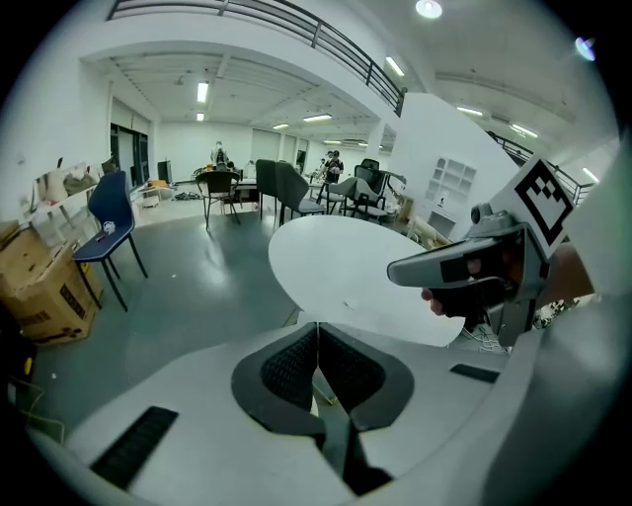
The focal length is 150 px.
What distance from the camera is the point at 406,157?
3.561m

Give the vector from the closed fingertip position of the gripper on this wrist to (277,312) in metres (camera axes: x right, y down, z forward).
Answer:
(-0.275, 0.404, 0.854)

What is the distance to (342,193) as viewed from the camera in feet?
7.019

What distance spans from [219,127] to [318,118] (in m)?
4.169

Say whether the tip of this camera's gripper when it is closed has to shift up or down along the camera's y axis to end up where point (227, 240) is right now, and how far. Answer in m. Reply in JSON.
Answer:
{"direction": "up", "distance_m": 0.125}

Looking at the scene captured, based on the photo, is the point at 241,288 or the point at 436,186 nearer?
the point at 241,288

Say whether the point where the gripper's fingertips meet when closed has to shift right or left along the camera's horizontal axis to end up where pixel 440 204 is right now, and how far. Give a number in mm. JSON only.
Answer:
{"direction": "right", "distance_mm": 3192}

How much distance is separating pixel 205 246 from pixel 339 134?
674.7cm

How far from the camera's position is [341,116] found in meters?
3.921

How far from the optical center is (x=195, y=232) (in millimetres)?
1608

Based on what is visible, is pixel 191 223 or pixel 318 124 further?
pixel 318 124

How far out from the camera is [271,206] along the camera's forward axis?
2888mm

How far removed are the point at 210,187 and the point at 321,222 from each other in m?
1.730

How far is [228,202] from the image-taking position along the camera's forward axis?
2.266 m

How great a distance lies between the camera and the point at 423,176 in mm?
3342

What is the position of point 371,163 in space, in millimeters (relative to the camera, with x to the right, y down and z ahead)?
(1036, -1567, 2506)

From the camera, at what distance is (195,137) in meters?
4.167

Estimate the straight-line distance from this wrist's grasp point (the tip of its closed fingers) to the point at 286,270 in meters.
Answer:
0.173

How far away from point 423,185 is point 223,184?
4520 mm

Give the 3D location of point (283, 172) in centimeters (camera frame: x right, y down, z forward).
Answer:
(-31.3, -71.2, 132.5)

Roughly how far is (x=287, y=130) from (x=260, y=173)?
17.528 feet

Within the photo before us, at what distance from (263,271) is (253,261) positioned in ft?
0.582

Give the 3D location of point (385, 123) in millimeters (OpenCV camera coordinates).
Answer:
(1884, -3387, 3168)

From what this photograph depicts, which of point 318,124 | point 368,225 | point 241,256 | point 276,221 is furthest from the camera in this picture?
point 318,124

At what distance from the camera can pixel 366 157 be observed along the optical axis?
367.8 cm

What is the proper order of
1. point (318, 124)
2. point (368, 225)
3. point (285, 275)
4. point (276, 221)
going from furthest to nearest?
point (318, 124) → point (276, 221) → point (368, 225) → point (285, 275)

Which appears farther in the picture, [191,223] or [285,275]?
[191,223]
